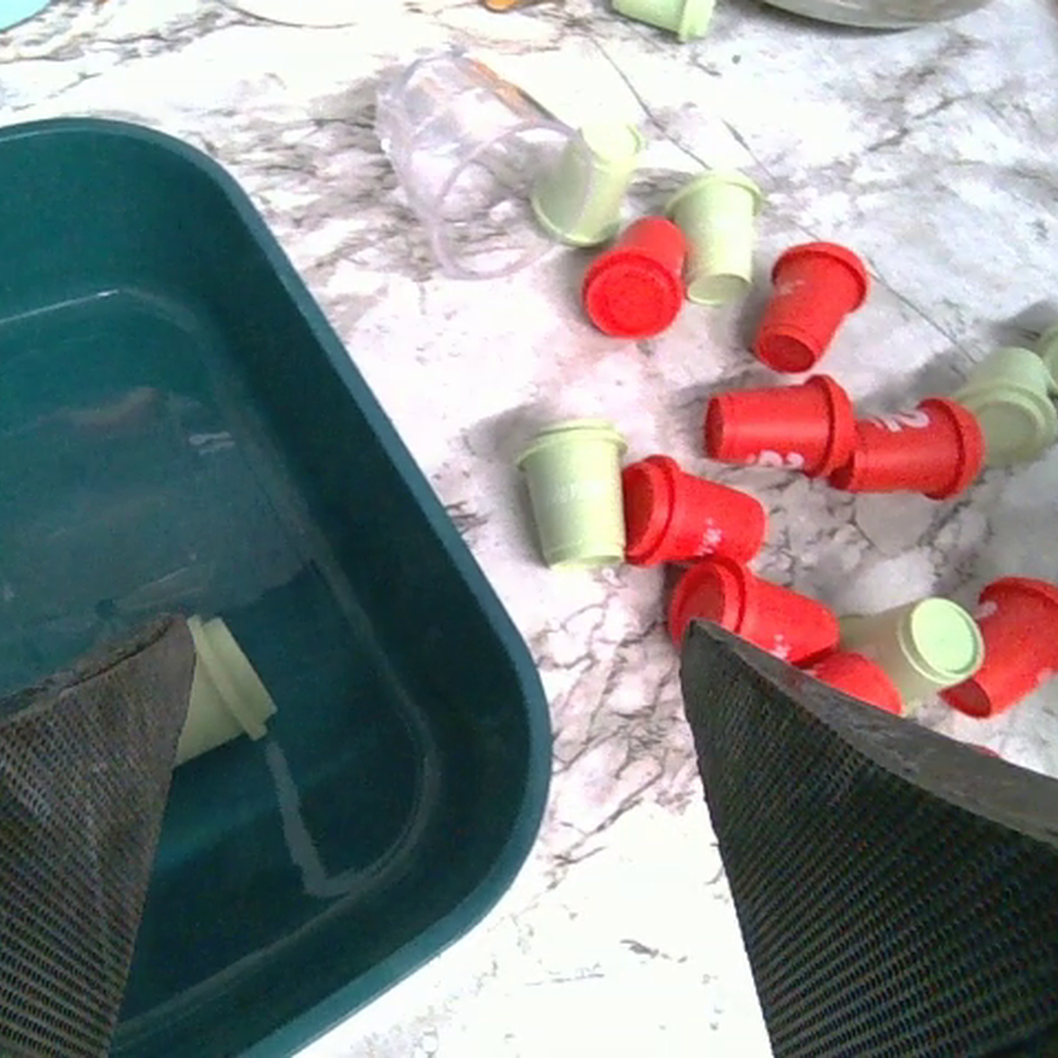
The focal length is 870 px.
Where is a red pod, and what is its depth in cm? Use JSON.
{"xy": [679, 516], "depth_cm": 26.1}
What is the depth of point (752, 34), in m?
0.425
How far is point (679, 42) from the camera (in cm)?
41.2
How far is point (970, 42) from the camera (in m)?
0.451
